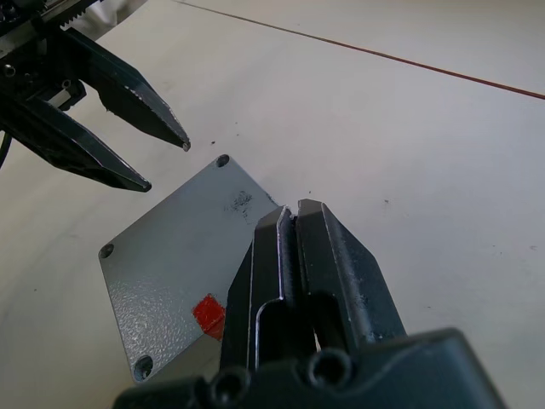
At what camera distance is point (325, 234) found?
7.3cm

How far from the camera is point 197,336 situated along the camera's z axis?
4.62 inches

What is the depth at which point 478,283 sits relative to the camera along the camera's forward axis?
13.8 centimetres

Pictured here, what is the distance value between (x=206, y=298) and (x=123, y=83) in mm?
107

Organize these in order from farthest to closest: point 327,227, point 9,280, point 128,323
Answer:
1. point 9,280
2. point 128,323
3. point 327,227

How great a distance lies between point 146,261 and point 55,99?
87 millimetres

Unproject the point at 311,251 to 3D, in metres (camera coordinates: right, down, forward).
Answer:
(0.008, 0.011, 0.071)

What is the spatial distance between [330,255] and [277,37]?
292 mm

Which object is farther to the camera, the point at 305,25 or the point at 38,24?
the point at 305,25

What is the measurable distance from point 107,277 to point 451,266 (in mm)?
152

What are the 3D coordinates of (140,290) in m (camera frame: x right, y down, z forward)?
(-0.053, 0.036, 0.131)

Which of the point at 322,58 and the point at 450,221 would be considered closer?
the point at 450,221

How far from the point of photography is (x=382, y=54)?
9.86 inches

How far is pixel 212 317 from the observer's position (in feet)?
0.37

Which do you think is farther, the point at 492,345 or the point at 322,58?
the point at 322,58

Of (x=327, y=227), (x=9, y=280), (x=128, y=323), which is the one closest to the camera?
(x=327, y=227)

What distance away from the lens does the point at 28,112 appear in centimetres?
13.1

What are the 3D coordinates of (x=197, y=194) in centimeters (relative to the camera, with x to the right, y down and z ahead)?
(-3.6, -0.3, 15.8)

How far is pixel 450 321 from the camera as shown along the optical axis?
0.13 meters

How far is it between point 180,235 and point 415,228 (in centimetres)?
10.9

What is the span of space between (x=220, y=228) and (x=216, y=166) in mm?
47

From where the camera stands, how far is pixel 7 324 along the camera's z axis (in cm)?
22.4

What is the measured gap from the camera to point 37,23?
13.9 centimetres
